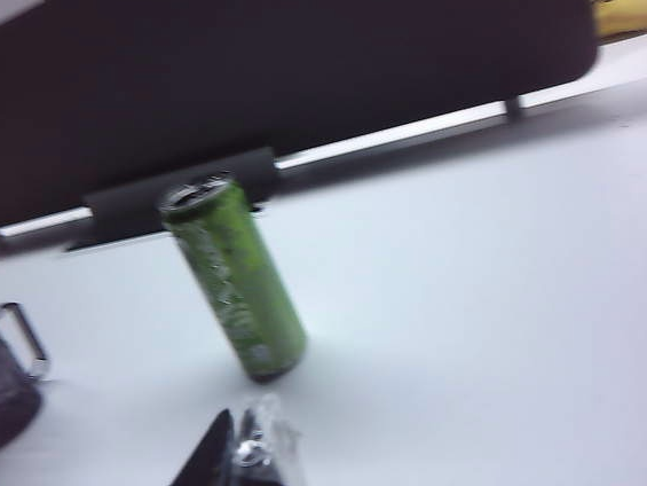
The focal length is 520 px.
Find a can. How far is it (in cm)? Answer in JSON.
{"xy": [205, 213], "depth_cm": 33.0}
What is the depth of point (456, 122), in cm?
69.8
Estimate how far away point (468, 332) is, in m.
0.347
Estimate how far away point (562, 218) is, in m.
0.421
